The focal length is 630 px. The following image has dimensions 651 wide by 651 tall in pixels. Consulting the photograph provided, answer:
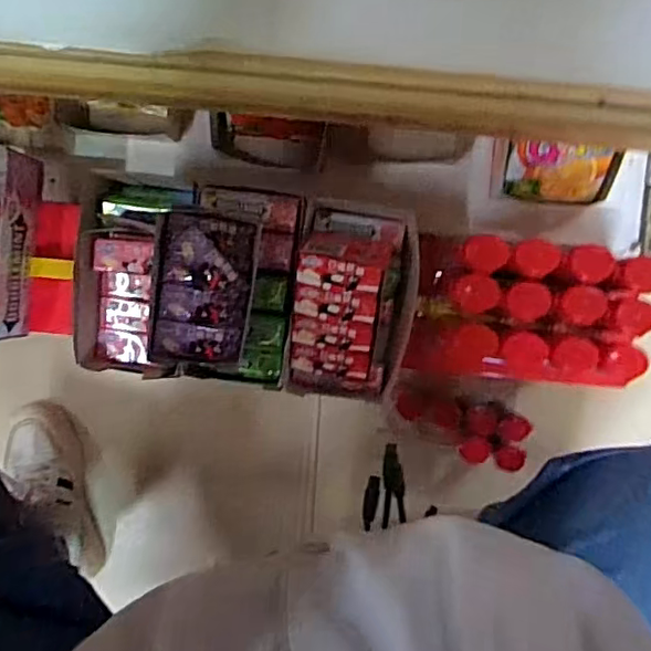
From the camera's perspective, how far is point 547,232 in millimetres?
654

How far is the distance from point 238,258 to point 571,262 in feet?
0.844

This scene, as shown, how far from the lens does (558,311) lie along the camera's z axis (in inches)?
19.37

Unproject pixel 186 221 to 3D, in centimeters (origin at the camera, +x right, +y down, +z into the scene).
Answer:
(-10.7, -8.0, 48.6)

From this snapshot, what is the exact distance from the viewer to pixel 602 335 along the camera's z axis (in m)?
0.495

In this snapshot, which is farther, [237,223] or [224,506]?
[224,506]

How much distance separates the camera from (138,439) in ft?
2.608

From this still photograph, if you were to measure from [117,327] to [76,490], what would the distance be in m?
0.311

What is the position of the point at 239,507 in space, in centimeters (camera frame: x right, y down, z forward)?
(-11.0, 23.3, 80.8)

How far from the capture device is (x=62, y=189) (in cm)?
66.5

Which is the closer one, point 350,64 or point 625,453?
point 350,64

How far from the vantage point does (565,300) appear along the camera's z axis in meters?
0.491

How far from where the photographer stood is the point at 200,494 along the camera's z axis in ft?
2.662

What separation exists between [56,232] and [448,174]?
1.283 feet

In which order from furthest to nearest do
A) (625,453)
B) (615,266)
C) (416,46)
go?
(625,453), (615,266), (416,46)

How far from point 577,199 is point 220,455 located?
51.5 cm

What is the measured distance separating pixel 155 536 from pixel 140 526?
2.3cm

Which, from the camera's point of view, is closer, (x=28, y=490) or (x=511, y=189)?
(x=511, y=189)

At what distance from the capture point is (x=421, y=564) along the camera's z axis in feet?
0.894

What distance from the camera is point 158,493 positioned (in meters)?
0.807

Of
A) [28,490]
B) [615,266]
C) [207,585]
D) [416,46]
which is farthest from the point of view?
[28,490]

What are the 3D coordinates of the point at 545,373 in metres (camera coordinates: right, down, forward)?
(0.176, 0.038, 0.507)

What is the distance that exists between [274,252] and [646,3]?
1.021 feet
